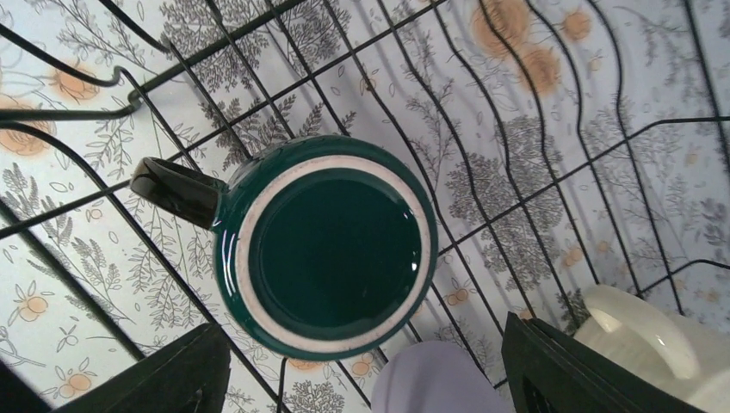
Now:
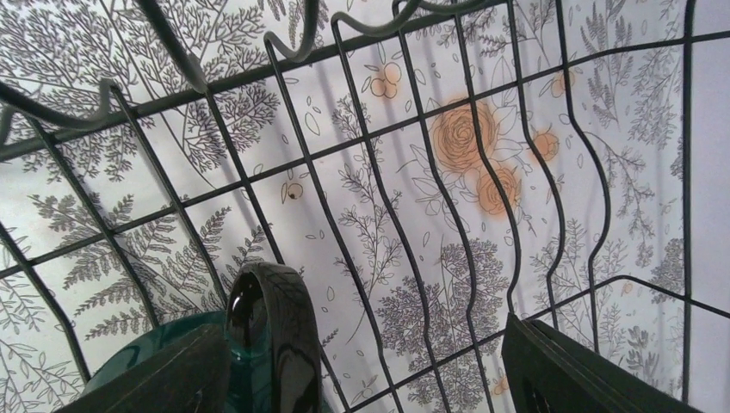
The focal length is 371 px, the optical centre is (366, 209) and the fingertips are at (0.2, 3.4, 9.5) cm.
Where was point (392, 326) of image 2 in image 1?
[462, 197]
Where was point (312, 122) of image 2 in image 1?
[375, 28]
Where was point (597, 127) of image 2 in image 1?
[628, 2]
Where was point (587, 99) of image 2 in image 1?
out of view
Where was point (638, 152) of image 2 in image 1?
[678, 19]
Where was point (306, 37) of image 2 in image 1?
out of view
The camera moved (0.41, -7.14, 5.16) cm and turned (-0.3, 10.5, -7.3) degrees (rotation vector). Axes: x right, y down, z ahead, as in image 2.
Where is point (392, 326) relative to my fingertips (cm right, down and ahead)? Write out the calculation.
Same point in image 1: (462, 197)
Lens distortion: small
Without the rotation = (462, 197) rotated by (0.3, -10.5, 7.3) degrees = (393, 203)
Parallax in y = 203 - 326 = -123 px
Pixels from centre = 203 - 209 = -6 px
Depth = (focal length × move down - pixels from centre × move ahead) / parallax = (371 × (-7.14) - (-6) × 5.16) / (-123) = (-2648.94 - (-30.96)) / (-123) = -2617.98 / (-123) = 21.3 cm
Right of the camera = (x - centre x) × depth / focal length = (392 - 366) × 21.3 / 371 = 1.5 cm
Down from the camera = (y - centre y) × depth / focal length = (326 - 209) × 21.3 / 371 = 6.7 cm
From the fingertips = (right, down, depth) - fingertips = (1.5, 6.7, 21.3) - (0.2, 3.4, 9.5) = (1.3, 3.3, 11.8) cm
Between the fingers? no
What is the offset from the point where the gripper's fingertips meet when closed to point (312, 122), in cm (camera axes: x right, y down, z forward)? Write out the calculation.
Same point in image 1: (375, 28)
Lens distortion: small
Without the rotation = (375, 28) rotated by (0.3, -10.5, 7.3) degrees = (330, 23)
Parallax in y = 23 - 122 = -99 px
Pixels from centre = 23 - 209 = -186 px
Depth = (focal length × move down - pixels from centre × move ahead) / parallax = (371 × (-7.14) - (-186) × 5.16) / (-99) = (-2648.94 - (-959.76)) / (-99) = -1689.18 / (-99) = 17.1 cm
Right of the camera = (x - centre x) × depth / focal length = (312 - 366) × 17.1 / 371 = -2.5 cm
Down from the camera = (y - centre y) × depth / focal length = (122 - 209) × 17.1 / 371 = -4.0 cm
From the fingertips = (right, down, depth) - fingertips = (-2.5, -4.0, 17.1) - (0.2, 3.4, 9.5) = (-2.7, -7.4, 7.6) cm
Between the fingers? no
